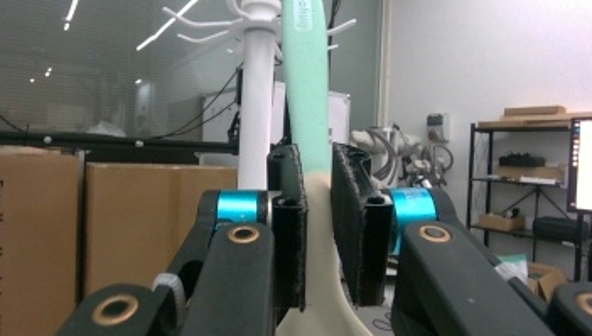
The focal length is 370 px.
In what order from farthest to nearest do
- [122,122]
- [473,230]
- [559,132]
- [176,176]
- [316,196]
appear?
[473,230] > [559,132] > [122,122] > [176,176] > [316,196]

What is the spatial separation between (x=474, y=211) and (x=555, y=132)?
88.5 cm

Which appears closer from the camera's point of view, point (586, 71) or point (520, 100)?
point (586, 71)

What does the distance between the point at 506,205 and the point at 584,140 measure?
1.927 m

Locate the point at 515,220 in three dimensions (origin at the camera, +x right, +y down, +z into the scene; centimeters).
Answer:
(168.3, 40.2, 289.3)

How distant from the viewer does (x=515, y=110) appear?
2944 mm

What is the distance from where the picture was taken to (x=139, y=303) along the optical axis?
0.053 metres

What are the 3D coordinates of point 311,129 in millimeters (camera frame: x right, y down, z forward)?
(5, -13, 120)

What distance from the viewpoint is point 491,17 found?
10.446 feet

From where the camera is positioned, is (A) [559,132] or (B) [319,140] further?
(A) [559,132]

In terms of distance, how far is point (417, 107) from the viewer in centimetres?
370.6

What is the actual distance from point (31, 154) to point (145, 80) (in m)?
1.303

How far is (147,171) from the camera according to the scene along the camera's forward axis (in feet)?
5.930

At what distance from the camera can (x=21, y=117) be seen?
2304mm

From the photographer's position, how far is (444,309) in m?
0.054

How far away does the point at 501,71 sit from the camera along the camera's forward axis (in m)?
3.109

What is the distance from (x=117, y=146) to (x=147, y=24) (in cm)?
201.6

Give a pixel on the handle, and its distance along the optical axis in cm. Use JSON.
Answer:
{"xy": [307, 63], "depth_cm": 13.7}
